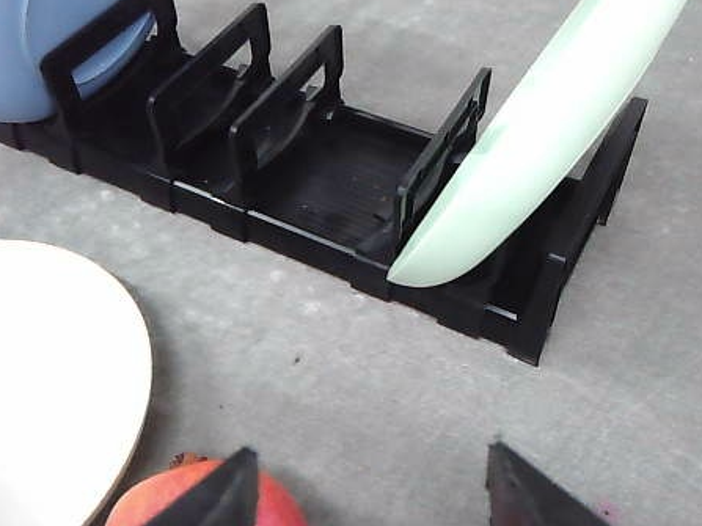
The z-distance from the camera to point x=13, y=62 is 0.382 metres.
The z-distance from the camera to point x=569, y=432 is 0.321 metres.
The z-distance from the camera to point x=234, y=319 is 0.374 metres.
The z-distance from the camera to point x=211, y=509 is 0.098 metres.
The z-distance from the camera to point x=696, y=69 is 0.489 metres.
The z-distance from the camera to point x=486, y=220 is 0.256 metres.
